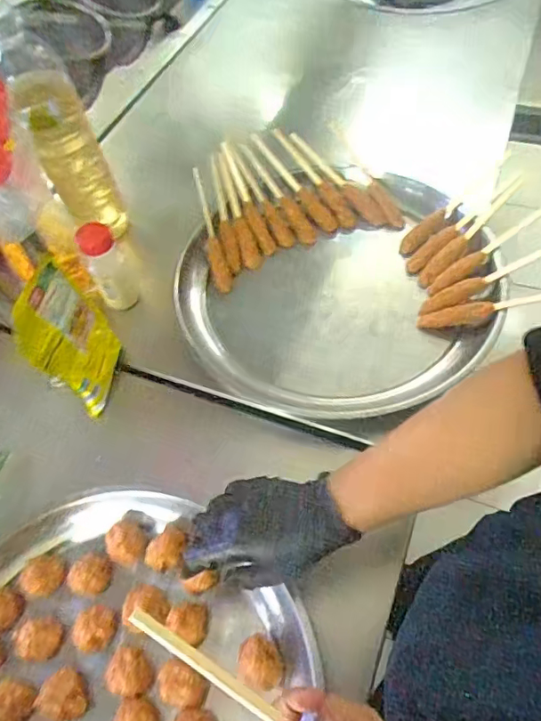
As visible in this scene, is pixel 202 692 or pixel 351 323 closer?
pixel 202 692

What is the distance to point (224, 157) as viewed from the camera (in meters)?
0.83

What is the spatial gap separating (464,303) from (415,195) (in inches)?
8.45

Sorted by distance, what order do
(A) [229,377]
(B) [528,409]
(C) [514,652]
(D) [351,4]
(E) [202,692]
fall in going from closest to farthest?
1. (C) [514,652]
2. (B) [528,409]
3. (E) [202,692]
4. (A) [229,377]
5. (D) [351,4]

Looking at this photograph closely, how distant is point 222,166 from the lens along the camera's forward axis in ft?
2.67

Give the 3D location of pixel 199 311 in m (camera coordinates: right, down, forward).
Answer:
(-0.094, -0.066, 0.682)

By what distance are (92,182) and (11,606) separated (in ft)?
1.75

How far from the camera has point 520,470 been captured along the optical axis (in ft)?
1.36

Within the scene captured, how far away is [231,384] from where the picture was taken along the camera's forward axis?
2.063 ft

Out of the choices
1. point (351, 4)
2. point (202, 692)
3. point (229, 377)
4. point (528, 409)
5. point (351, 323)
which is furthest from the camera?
point (351, 4)

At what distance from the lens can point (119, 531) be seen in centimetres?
53.6

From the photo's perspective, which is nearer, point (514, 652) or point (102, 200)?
point (514, 652)

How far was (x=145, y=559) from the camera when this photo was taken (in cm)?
53.4

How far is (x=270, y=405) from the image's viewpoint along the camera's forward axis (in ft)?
2.02

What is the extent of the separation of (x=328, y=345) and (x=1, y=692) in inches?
19.87

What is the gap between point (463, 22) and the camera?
1.47m

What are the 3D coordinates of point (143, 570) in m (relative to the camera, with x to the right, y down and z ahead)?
(-0.131, 0.216, 0.528)

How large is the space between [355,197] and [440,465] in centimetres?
50.6

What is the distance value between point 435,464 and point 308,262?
1.383 feet

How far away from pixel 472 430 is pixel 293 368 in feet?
0.92

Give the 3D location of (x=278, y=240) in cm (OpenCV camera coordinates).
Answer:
(1.3, -18.3, 78.2)

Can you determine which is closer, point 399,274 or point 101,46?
point 399,274

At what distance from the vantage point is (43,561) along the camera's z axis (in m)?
0.54
